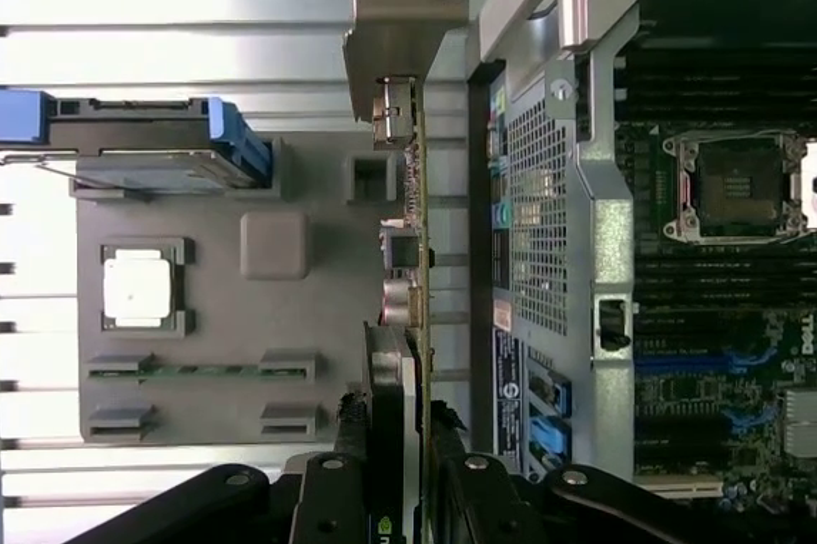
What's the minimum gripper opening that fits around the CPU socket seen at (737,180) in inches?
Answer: The CPU socket seen at (737,180): about 3.3 inches.
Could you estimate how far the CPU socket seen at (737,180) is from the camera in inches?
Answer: Estimated at 14.5 inches.
